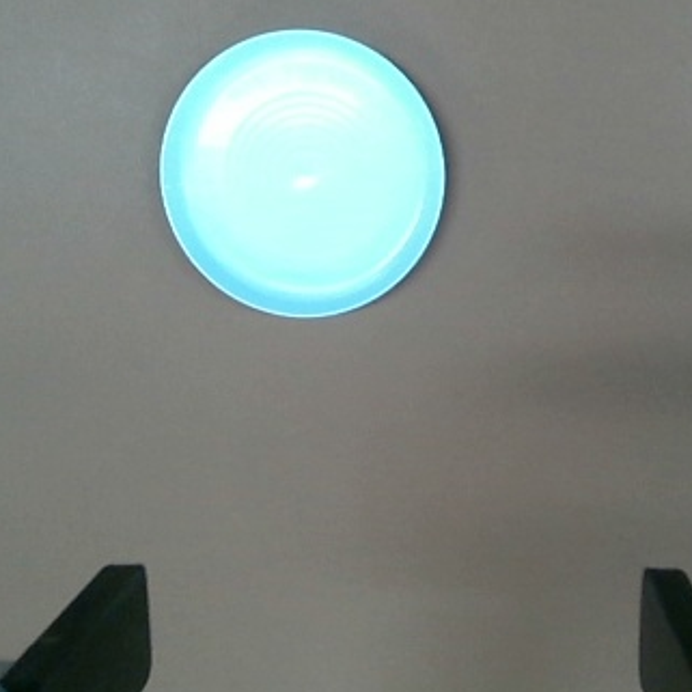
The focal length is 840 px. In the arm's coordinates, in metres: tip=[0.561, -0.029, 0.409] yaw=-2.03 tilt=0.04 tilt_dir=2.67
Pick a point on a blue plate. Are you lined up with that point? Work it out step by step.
Blue plate: pixel (302, 173)
Where the gripper would land: (432, 311)
Error right in the image: about -0.084 m
Error up in the image: about 0.096 m
Image right, in the arm's axes = (cos(yaw), sin(yaw)) = (cos(-2.03), sin(-2.03)) = (-0.443, -0.896)
Image up, in the arm's axes = (-sin(yaw), cos(yaw)) = (0.896, -0.443)
Move = error right * image right + error up * image up = -0.084 * (-0.443, -0.896) + 0.096 * (0.896, -0.443) = (0.123, 0.033) m
Target = tip + move = (0.561, -0.029) + (0.123, 0.033) = (0.684, 0.004) m
Length of the move = sqrt(0.123^2 + 0.033^2) = 0.127 m
Lined up (within 0.02 m)? 0.127 >= 0.02, so no
